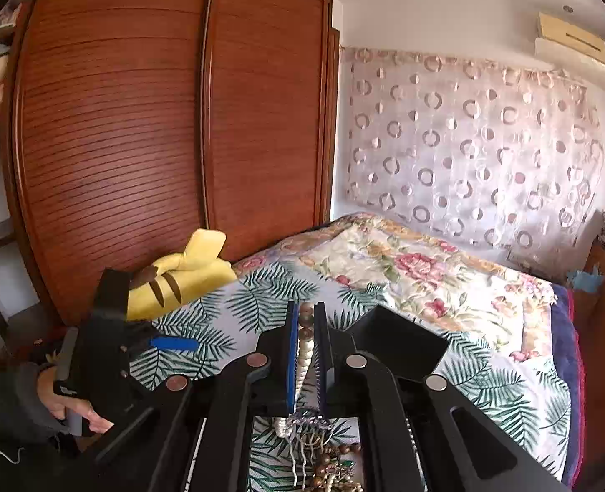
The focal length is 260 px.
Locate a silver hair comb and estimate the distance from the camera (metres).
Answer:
[308,421], 0.242 metres

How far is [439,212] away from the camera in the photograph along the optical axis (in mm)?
1883

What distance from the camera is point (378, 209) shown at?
224.8 cm

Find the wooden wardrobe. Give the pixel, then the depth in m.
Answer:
(141,132), 0.663 m

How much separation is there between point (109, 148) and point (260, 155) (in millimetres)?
638

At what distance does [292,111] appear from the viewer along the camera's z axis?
43.49 inches

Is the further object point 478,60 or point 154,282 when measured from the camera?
point 478,60

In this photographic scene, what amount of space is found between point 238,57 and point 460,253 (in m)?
1.423

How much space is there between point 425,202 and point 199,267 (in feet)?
6.069

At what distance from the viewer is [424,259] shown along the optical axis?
117.1 cm

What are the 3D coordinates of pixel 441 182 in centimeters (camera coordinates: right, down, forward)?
(110.3, -50.8, 179.3)

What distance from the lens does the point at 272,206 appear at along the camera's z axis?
1222 mm

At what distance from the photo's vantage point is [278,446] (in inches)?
8.67

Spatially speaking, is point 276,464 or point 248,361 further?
point 276,464

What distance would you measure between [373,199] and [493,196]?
3.532 feet

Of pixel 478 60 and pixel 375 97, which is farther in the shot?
pixel 375 97

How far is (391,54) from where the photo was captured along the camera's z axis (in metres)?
1.625

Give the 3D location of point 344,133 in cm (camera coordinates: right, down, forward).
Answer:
(38.2, -104.5, 220.0)

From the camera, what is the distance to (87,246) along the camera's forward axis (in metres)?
0.630
